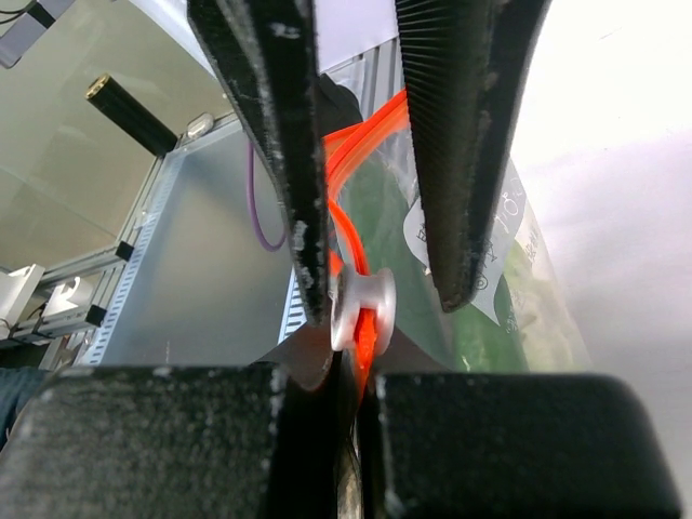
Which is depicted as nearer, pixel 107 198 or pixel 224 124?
pixel 224 124

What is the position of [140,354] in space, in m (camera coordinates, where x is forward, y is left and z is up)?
(0.574, 0.288, -0.126)

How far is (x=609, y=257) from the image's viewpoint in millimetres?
326

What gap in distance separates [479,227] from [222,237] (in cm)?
58.4

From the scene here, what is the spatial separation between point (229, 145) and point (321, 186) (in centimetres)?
76.1

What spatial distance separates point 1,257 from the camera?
144.7cm

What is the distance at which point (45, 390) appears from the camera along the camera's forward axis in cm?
3.7

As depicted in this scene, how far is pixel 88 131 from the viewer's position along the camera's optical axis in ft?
4.907

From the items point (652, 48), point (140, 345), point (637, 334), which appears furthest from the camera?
point (140, 345)

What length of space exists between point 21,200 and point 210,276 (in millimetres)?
1279

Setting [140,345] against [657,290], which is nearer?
[657,290]

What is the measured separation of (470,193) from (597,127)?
15.65 inches

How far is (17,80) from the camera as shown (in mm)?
1337

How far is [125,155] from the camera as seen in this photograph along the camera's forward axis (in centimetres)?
153.4

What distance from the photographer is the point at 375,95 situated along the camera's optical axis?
1.976 feet

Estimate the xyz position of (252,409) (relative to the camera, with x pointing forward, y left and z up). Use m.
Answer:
(0.036, 0.008, -0.012)

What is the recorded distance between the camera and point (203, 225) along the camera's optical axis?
0.669 metres

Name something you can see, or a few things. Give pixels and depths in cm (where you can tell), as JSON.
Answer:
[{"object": "white slider", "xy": [357, 308], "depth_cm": 8.8}, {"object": "zipper", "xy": [351, 146]}]
